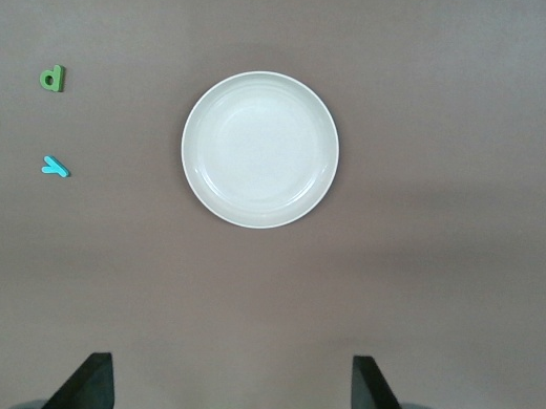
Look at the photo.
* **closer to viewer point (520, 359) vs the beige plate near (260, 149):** The beige plate near (260, 149).
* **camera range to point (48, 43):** 49.9 cm.
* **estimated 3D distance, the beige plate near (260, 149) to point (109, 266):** 27.7 cm.
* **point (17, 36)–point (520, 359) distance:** 83.9 cm.
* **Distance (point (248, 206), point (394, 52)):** 26.7 cm.
